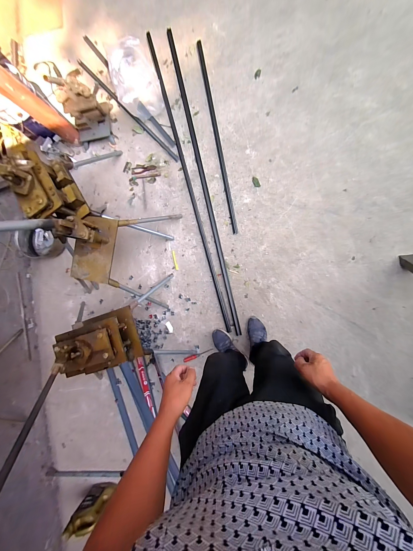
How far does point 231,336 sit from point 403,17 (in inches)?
73.23

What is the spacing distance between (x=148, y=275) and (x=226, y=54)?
1396mm

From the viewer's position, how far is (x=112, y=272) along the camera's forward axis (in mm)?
1374

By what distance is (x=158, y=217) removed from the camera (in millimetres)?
1268

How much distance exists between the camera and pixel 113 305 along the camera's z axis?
55.07 inches

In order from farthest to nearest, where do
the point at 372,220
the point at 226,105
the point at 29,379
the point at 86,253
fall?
the point at 29,379 → the point at 226,105 → the point at 372,220 → the point at 86,253

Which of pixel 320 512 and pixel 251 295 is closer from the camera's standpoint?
pixel 320 512

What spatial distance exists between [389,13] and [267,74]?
614 millimetres

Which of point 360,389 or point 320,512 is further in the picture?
point 360,389

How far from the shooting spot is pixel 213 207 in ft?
4.286

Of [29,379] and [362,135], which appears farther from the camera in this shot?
[29,379]

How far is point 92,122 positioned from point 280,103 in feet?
3.756

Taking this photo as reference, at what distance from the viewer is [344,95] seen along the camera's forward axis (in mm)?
1149

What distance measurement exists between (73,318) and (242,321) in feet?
3.679

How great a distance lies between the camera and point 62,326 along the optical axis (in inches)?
59.33

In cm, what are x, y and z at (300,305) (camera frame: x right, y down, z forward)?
(53.8, 16.9, 122.7)

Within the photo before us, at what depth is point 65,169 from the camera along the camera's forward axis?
1025mm

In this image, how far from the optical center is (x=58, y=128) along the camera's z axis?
1292 millimetres

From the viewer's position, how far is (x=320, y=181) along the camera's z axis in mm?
1180

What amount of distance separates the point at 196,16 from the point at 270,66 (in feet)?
1.856

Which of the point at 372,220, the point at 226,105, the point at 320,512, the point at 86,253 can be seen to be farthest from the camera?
the point at 226,105

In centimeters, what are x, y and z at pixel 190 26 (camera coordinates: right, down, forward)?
(-9.6, -151.2, 130.1)

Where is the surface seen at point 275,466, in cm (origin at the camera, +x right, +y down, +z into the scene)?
(8.8, 24.6, 27.7)
